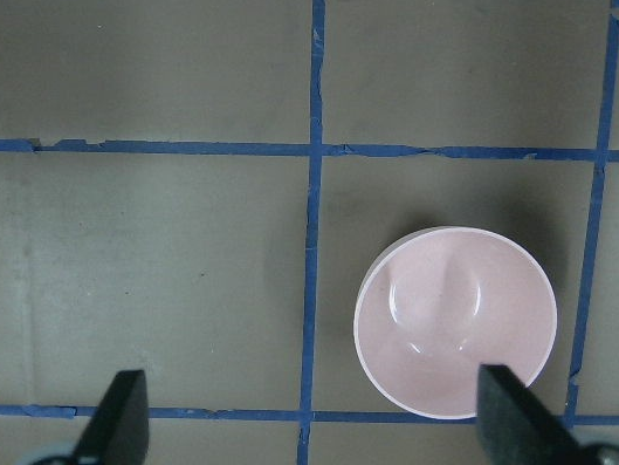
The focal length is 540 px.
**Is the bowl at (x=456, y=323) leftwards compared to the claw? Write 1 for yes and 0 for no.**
0

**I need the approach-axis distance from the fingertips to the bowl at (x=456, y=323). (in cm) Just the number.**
29.7

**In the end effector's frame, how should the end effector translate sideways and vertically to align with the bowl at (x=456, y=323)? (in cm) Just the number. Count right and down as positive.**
14.9, 9.0

